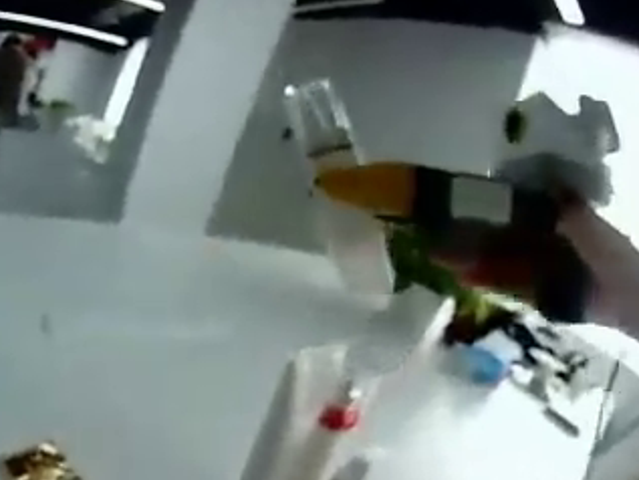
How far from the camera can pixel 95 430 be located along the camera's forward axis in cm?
34.0

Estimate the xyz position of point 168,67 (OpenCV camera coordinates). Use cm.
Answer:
(-89.7, -113.2, 243.7)

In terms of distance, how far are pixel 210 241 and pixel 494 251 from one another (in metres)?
1.065

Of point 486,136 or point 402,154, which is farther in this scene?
point 402,154

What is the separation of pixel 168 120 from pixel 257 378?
7.905ft

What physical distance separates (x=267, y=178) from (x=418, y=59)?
1.475 metres

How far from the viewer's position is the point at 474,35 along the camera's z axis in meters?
2.564

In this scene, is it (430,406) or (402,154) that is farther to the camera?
(402,154)

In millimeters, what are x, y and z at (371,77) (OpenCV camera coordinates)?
(398, -1208, 2990)

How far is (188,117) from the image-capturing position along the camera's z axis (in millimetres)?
2672

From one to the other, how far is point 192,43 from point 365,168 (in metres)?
2.688

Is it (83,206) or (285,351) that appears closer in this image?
(285,351)

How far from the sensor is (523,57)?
7.750 ft

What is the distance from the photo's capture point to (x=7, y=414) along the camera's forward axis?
0.302 m

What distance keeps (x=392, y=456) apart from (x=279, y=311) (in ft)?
1.408

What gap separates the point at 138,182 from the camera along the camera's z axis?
2.608 m

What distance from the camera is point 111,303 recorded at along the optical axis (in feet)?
2.016

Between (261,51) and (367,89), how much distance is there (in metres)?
0.796

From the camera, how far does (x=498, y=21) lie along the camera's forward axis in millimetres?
2462

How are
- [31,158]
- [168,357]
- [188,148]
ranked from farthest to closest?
[188,148]
[31,158]
[168,357]

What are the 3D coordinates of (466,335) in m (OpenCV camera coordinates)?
(0.394, 0.237, 1.070)

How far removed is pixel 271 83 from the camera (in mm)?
3422

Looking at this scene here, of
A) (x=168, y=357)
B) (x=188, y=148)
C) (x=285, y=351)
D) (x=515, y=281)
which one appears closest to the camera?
(x=515, y=281)
